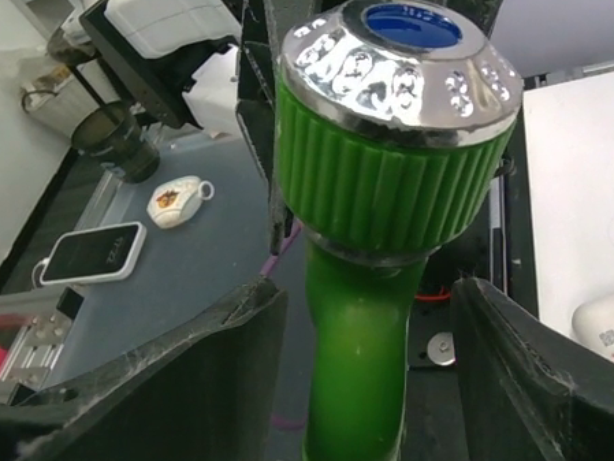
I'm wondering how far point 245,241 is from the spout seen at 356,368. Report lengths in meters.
0.575 m
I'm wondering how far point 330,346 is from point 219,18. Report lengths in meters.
0.313 m
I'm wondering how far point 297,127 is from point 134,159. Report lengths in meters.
0.787 m
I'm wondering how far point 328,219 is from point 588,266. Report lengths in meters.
0.436 m
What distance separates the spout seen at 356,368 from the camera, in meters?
0.109 m
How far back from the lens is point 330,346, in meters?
0.111 m
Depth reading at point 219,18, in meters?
0.376 m
